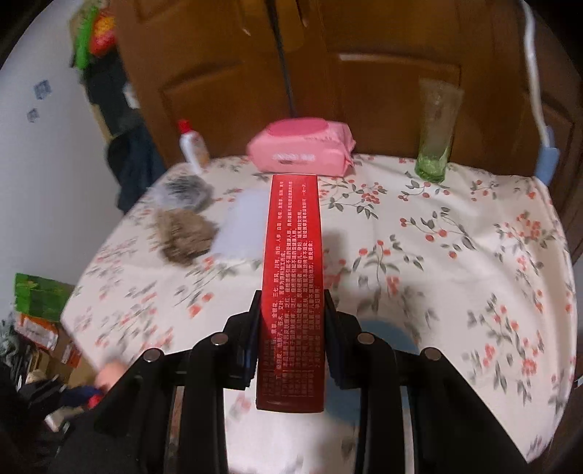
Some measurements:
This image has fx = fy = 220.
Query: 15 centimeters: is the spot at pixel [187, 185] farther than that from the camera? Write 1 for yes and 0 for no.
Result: 1
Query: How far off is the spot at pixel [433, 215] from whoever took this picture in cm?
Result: 25.7
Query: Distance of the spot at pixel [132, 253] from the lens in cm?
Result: 32.1
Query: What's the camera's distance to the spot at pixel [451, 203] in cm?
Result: 26.3
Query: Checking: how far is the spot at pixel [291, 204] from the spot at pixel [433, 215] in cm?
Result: 23.1
